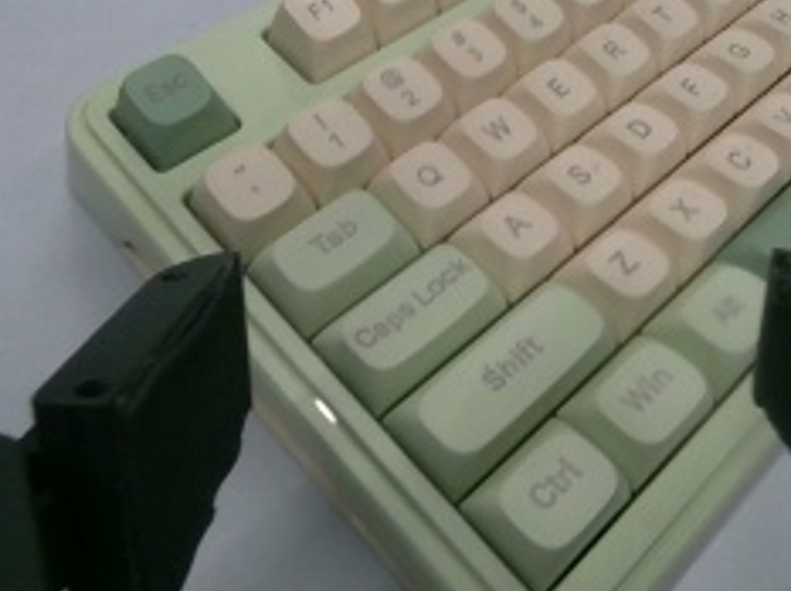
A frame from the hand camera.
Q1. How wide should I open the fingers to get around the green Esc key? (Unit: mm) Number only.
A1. 19

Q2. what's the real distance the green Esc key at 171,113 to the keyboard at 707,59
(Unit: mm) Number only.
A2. 118

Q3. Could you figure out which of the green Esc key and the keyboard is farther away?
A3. keyboard

